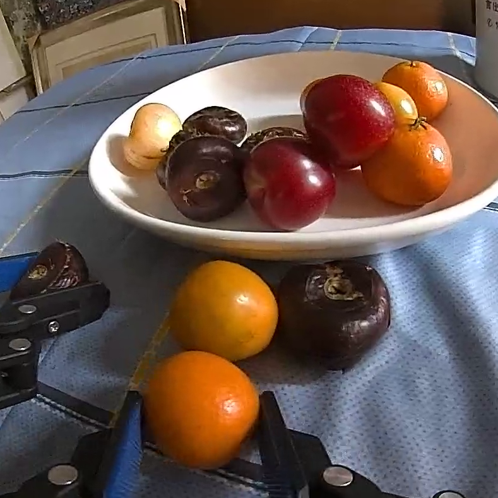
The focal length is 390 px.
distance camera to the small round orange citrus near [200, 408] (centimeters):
11
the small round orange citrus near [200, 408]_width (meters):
0.03
